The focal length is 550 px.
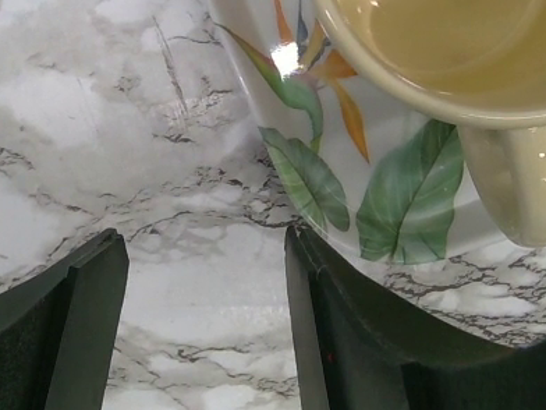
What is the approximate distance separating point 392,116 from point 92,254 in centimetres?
12.7

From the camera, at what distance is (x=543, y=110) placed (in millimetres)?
106

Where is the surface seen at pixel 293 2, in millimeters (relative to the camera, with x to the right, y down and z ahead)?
(7, -73, 194)

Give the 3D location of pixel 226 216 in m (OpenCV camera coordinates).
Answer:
(-0.019, 0.005, 0.221)

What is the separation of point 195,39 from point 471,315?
0.152 meters

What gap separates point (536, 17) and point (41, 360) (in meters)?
0.174

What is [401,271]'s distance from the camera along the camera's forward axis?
221 mm

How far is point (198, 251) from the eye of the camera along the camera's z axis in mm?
226

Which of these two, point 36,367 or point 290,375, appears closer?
point 36,367

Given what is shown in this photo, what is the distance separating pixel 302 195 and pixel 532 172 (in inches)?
3.56

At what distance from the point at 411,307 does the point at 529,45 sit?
4.66 inches

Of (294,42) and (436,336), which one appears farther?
(294,42)

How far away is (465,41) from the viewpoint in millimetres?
185

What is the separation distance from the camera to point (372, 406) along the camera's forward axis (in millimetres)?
66

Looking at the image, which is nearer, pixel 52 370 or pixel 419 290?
pixel 52 370

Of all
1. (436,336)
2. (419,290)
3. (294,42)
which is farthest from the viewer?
(419,290)

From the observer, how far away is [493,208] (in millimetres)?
147

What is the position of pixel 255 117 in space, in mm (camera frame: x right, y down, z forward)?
(-7, -32, 199)

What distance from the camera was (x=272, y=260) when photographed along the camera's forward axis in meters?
0.224

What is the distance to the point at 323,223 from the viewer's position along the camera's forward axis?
20.5 centimetres

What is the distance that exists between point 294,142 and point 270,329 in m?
0.080

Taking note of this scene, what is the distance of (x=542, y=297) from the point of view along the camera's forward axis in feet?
0.719

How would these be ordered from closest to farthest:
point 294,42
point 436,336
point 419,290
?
point 436,336, point 294,42, point 419,290
